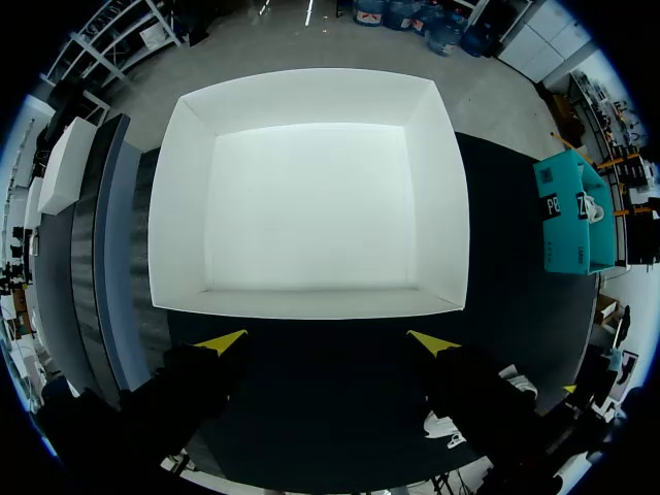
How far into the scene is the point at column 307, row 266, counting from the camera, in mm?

348

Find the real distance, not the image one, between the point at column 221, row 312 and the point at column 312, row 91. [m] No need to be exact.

0.32

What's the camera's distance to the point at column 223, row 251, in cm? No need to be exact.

35

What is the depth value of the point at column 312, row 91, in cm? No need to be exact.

26

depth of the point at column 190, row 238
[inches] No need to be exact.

12

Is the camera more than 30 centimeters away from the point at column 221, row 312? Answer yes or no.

no

